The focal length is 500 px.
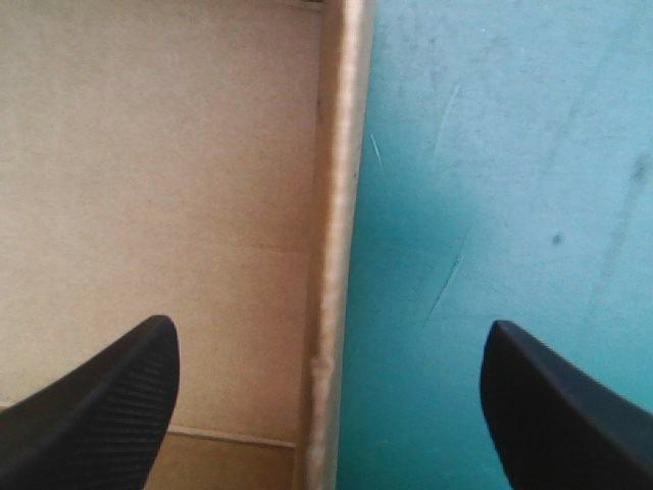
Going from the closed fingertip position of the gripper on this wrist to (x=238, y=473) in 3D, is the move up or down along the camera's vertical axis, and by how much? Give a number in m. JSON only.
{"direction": "down", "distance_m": 0.067}

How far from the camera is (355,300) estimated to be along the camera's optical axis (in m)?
0.198

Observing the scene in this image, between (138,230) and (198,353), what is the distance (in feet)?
0.182

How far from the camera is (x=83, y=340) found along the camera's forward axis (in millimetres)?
210

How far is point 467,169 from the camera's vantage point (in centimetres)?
18.6

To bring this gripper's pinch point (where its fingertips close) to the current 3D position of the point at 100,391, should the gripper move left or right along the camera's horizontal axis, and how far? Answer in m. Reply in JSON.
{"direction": "left", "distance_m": 0.039}

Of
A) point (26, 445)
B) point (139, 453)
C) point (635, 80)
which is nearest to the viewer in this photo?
point (26, 445)

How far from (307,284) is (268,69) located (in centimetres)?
8.2

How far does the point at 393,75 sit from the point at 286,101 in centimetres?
4.0

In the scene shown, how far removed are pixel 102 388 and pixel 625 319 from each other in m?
0.183

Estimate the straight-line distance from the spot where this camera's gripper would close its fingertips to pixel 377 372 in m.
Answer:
0.087

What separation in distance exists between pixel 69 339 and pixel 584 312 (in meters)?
0.204

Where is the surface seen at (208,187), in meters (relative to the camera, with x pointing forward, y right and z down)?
(0.194, -0.045, -0.013)

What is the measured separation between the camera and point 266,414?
0.685 feet

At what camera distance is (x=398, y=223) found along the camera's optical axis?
191mm

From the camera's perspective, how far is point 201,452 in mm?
207

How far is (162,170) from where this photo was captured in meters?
0.194

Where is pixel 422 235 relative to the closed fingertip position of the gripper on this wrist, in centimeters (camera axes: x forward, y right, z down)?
(6.9, 3.6, -2.7)

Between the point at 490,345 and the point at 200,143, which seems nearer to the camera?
the point at 490,345

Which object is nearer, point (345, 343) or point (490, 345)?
point (490, 345)

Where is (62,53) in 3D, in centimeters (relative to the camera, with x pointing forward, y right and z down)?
(19.0, -9.8, -6.3)

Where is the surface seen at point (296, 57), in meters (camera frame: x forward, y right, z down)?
(0.183, -0.010, -0.059)

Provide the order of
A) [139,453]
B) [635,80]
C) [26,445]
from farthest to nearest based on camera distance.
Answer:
1. [635,80]
2. [139,453]
3. [26,445]

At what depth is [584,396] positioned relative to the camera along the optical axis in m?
0.086

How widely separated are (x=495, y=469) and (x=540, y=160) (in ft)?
0.409

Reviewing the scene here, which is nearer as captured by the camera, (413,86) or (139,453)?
(139,453)

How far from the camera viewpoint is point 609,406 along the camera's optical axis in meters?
0.083
